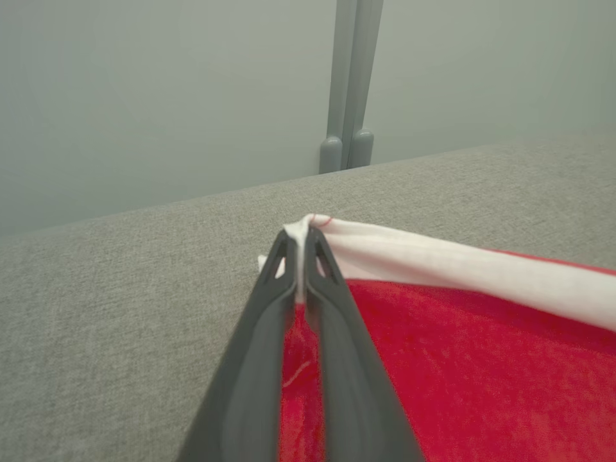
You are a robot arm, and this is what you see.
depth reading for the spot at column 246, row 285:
148 mm
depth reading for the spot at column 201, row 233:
177 mm
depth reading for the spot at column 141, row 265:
156 mm
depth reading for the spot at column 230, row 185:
504 mm
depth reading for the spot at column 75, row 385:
110 mm
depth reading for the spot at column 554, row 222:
192 mm
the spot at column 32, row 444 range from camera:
95 mm
